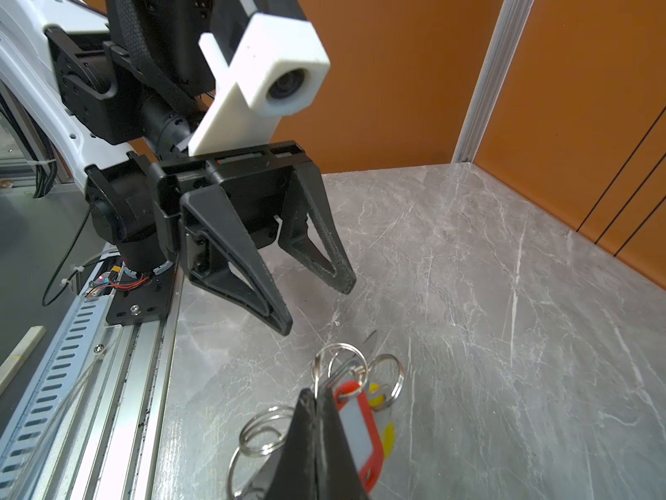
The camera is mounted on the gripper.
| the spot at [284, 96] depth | 4.9 inches |
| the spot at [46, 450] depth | 9.4 inches |
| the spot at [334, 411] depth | 3.2 inches |
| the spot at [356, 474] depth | 2.5 inches |
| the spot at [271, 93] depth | 4.7 inches |
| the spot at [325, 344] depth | 13.5 inches |
